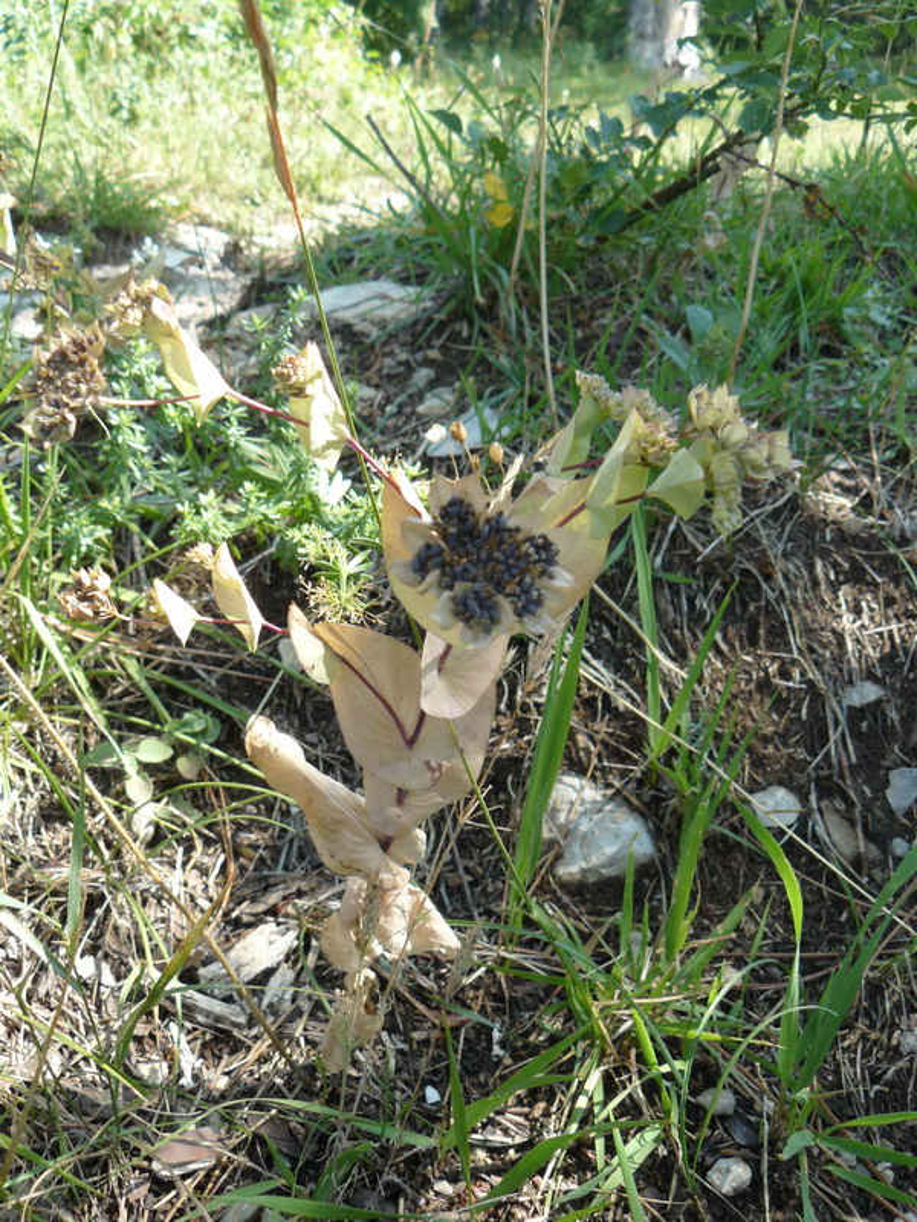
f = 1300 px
<question>The green grass blade near (647,630) is how far from the camera? Reply in plain English.</question>
<answer>The camera is 58.4 cm from the green grass blade near (647,630).</answer>
<question>What depth does the camera see the surface at (560,242) at? Reply in plain English.</question>
<answer>Roughly 74.6 cm from the viewpoint.</answer>
<question>Does the yellow flower near (491,556) lie farther from the camera than the withered leaf near (396,711)?</question>
<answer>no</answer>
<question>Estimate how far from the lens the dark seed cluster near (486,564) is. Reply in plain English.</question>
<answer>The dark seed cluster near (486,564) sits about 39.0 cm away.</answer>
<question>Estimate the camera's range to the surface at (592,315). Reply in plain English.</question>
<answer>75.9 cm.</answer>
<question>The surface at (40,700) — depth? Reply in plain English.</question>
<answer>Its depth is about 58.1 cm.</answer>
